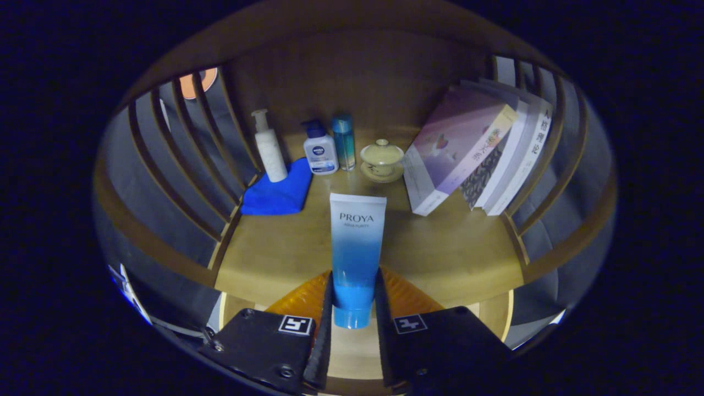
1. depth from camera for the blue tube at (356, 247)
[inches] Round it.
Approx. 5 inches.
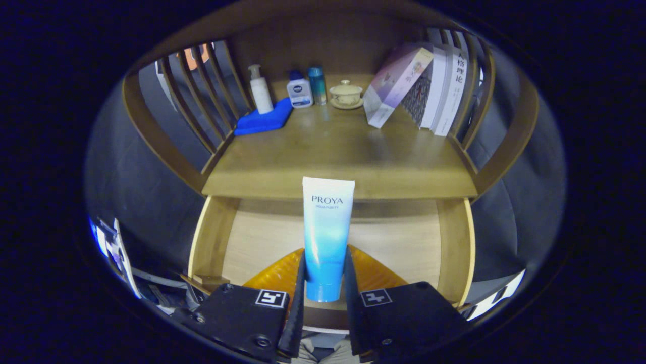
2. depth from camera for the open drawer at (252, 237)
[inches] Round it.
Approx. 12 inches.
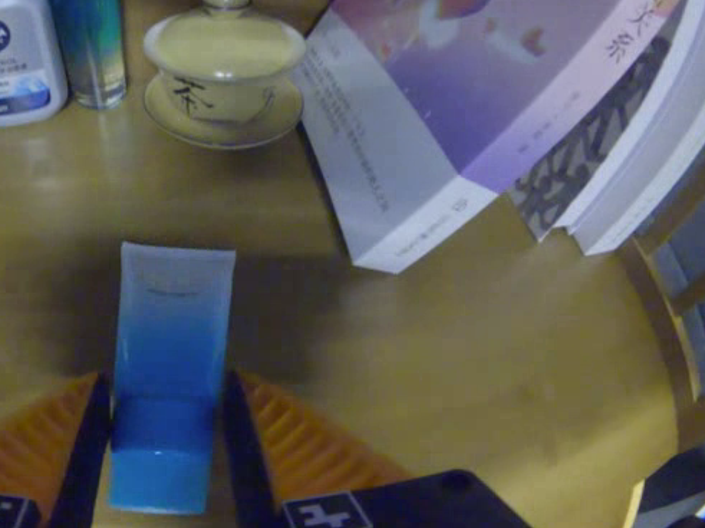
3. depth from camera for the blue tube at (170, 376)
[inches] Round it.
Approx. 5 inches.
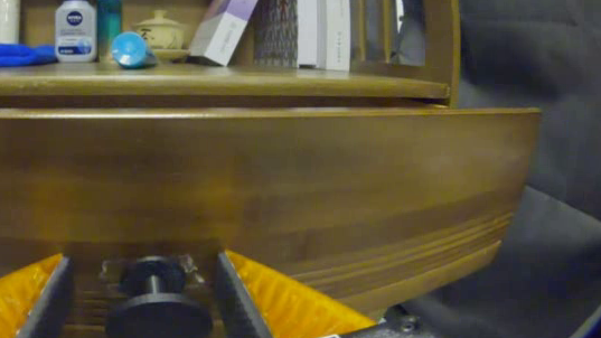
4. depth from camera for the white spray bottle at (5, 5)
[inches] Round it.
Approx. 12 inches.
